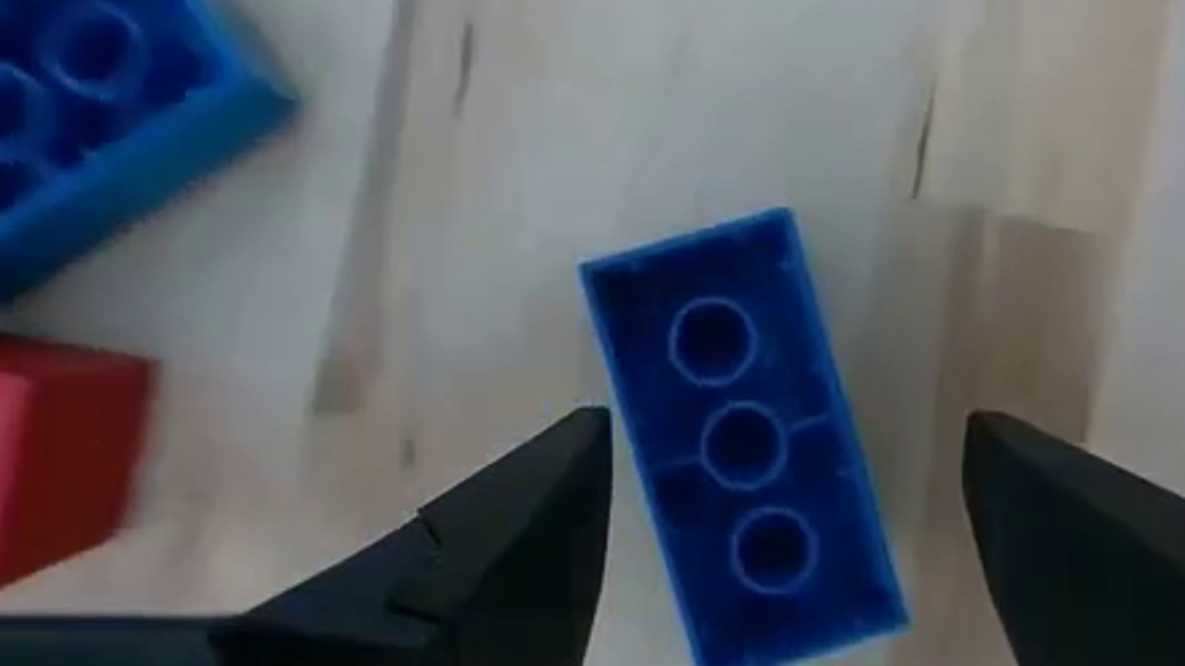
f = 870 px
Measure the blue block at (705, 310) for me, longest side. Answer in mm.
Around 64 mm

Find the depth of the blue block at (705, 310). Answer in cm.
Around 13.0 cm

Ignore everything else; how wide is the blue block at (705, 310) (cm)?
Around 3.2 cm

